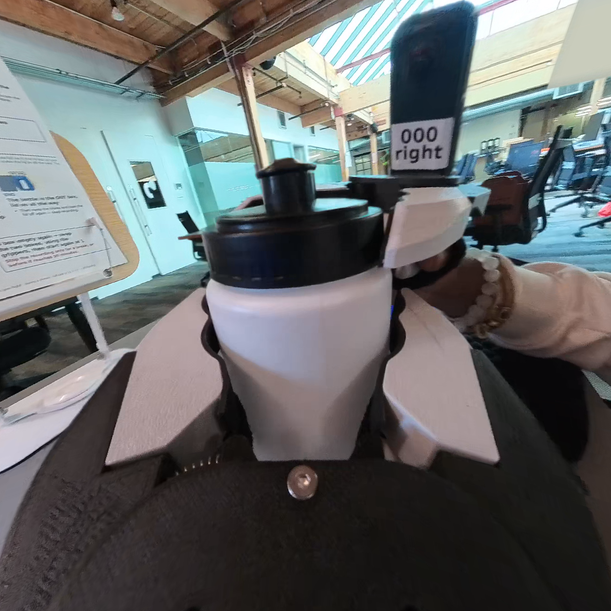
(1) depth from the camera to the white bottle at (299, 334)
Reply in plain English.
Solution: Relative to the camera, the white bottle at (299, 334) sits at a depth of 75 mm.
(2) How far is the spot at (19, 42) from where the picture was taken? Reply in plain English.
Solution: Judging by eye, the spot at (19, 42) is 3075 mm from the camera.
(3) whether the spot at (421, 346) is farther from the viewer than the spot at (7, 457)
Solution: no
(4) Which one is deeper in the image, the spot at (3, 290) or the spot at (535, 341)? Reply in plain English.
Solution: Looking at the spot at (535, 341) and the spot at (3, 290), the one further back is the spot at (3, 290).
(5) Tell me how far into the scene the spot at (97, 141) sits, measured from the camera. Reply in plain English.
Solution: The spot at (97, 141) has a depth from the camera of 3929 mm.
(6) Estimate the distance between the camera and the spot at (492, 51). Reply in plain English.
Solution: From the lens, the spot at (492, 51) is about 4563 mm away.
